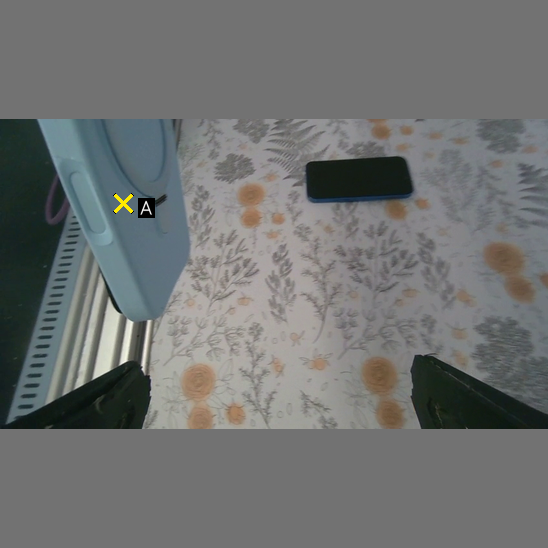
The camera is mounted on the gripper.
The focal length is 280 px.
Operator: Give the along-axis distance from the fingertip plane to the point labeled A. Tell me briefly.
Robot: 23 mm forward.
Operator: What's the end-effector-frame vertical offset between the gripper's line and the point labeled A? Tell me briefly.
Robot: A correction of 54 mm up.
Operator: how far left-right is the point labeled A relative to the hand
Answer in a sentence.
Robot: That's 55 mm to the left.
